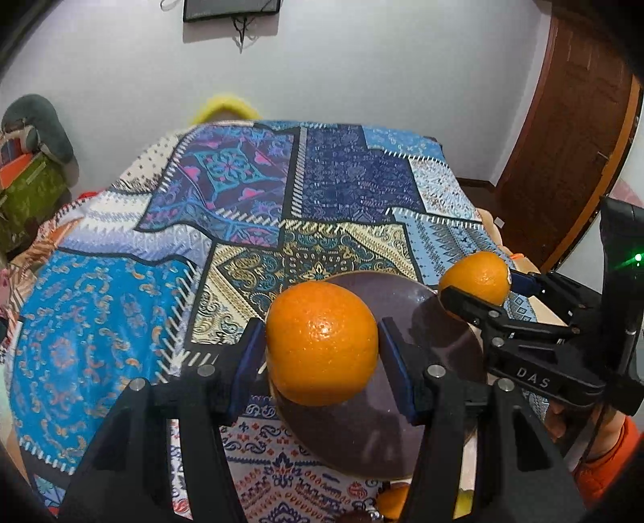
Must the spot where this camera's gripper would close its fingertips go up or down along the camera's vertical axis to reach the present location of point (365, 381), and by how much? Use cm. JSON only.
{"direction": "down", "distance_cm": 2.1}

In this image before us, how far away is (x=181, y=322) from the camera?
7.35 inches

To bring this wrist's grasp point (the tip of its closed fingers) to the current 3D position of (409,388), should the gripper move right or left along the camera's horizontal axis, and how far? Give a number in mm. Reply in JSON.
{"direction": "right", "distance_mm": 28}

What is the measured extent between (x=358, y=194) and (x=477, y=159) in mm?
1805

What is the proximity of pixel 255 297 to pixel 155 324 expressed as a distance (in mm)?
98

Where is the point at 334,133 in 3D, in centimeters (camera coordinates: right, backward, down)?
(2.4, -44.3, -24.8)

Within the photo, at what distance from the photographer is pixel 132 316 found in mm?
172

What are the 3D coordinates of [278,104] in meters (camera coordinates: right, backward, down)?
(-0.204, -0.979, -0.719)

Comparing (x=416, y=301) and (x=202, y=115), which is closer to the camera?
(x=416, y=301)

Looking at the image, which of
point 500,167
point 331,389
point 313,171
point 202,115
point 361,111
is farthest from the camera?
point 500,167

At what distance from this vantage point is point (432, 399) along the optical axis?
0.063m

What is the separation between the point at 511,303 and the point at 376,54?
1209mm

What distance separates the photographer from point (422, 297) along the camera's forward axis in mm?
235

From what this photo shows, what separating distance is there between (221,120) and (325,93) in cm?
50.1

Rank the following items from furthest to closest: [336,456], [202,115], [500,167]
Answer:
1. [500,167]
2. [202,115]
3. [336,456]

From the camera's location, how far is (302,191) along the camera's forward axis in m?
0.346

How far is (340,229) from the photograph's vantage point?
1.013ft

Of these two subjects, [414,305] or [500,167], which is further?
[500,167]

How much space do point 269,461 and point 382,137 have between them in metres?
0.519

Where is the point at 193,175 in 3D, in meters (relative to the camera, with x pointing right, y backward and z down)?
(-0.170, -0.281, -0.110)

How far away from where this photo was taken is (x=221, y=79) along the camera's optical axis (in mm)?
800

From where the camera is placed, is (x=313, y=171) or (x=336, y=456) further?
(x=313, y=171)

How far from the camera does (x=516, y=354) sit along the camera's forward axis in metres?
0.086

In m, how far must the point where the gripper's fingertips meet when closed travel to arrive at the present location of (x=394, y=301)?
0.123

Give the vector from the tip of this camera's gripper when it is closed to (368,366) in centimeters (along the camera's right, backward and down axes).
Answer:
(2.0, 3.1, 1.2)

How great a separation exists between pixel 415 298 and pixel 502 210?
199.3cm

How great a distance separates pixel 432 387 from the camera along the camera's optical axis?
0.218 feet
